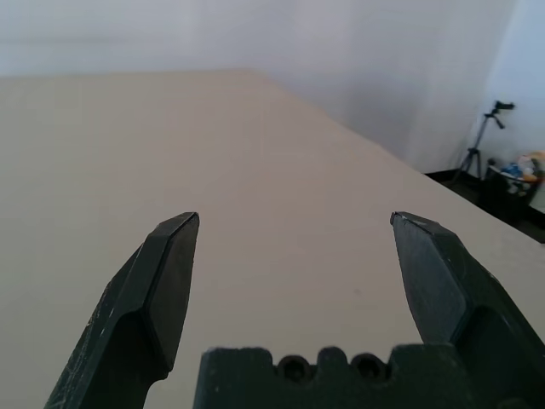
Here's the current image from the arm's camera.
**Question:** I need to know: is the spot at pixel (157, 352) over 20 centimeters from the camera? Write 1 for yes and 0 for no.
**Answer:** 0

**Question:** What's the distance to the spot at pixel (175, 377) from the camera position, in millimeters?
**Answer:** 177 millimeters

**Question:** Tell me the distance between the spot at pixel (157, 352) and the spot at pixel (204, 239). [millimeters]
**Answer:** 195 millimeters

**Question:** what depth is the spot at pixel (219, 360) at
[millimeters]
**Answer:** 62 millimeters

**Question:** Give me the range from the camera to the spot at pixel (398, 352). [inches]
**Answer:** 2.5 inches

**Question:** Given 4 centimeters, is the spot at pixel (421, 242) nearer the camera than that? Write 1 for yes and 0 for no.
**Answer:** 0

